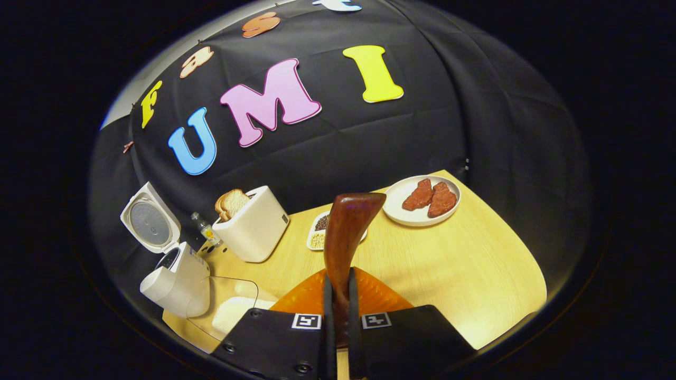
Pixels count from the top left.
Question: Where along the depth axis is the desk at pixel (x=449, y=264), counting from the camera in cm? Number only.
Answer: 21

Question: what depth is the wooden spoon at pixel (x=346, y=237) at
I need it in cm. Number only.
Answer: 9

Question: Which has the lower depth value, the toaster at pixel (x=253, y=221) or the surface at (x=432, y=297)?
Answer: surface at (x=432, y=297)

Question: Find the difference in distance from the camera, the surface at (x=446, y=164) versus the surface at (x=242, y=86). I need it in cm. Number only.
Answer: 15

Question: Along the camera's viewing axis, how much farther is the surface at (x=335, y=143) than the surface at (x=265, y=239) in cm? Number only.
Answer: 15

